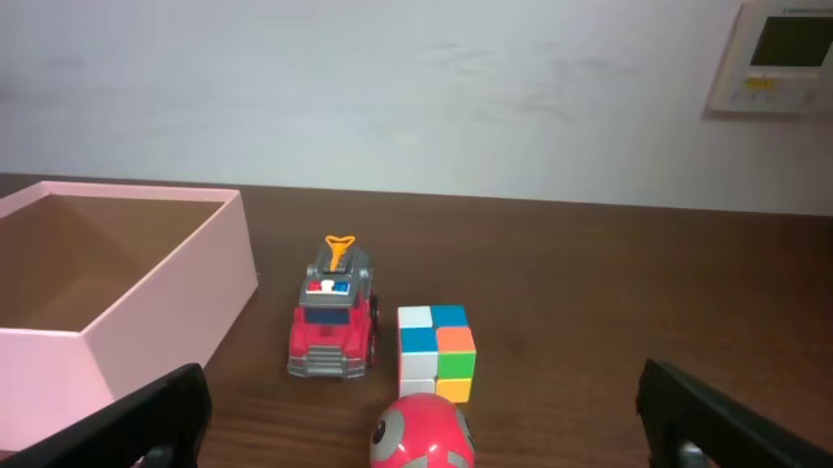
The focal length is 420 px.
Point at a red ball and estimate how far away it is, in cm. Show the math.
Pixel: (422, 436)
Endpoints: (375, 430), (469, 430)
Size in the image = 469 − 375 = 94 px
Physical size ≈ 5.1 cm
Distance = focal length × physical size ÷ size in the image = 420 × 5.1 ÷ 94 = 22.8 cm
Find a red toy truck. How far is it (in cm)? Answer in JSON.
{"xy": [333, 324], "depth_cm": 30.4}
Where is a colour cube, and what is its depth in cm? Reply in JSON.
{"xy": [436, 350], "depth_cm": 27.8}
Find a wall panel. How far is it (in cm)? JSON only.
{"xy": [778, 55], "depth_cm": 49.1}
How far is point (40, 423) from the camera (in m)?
0.243
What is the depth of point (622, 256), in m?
0.482
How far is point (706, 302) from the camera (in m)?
0.411
